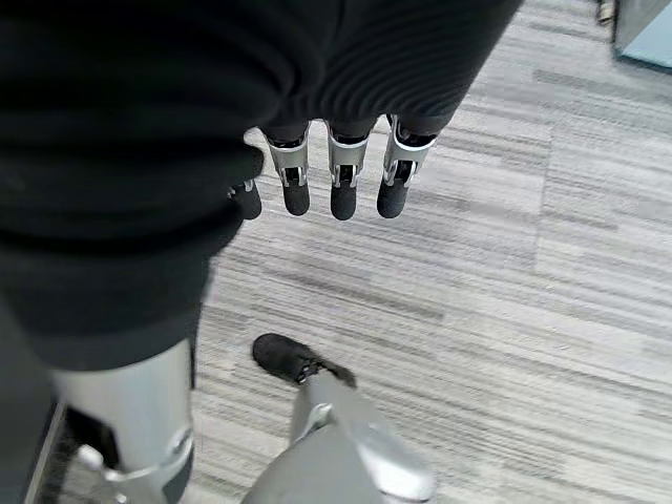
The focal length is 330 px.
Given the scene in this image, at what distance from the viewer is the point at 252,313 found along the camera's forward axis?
1.948 feet

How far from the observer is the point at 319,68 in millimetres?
70

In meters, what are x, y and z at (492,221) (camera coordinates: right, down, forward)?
(0.305, -0.082, 0.583)

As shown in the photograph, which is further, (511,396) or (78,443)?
(511,396)

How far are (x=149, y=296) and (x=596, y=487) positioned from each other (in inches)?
27.79

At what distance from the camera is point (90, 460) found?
0.236ft

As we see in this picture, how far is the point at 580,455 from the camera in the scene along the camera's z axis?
1.652ft

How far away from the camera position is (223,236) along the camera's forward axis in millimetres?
71

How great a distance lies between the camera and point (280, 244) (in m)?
0.61

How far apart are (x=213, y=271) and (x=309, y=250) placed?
18.3cm

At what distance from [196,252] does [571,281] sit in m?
0.66

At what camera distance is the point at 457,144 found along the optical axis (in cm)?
62.2

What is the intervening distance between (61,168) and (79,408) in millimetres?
46

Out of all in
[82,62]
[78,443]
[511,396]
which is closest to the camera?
[82,62]

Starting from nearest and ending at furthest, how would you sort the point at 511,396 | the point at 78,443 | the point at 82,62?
the point at 82,62 → the point at 78,443 → the point at 511,396

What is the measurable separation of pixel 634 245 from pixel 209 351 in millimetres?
752

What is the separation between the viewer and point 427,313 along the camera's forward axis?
1.841ft

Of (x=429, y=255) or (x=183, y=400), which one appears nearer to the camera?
(x=183, y=400)

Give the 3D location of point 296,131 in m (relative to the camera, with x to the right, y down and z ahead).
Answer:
(-0.009, -0.055, 0.133)

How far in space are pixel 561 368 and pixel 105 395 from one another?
646mm

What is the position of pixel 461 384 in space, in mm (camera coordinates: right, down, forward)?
(229, 189, 535)

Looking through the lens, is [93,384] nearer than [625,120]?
Yes

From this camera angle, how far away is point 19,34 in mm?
39
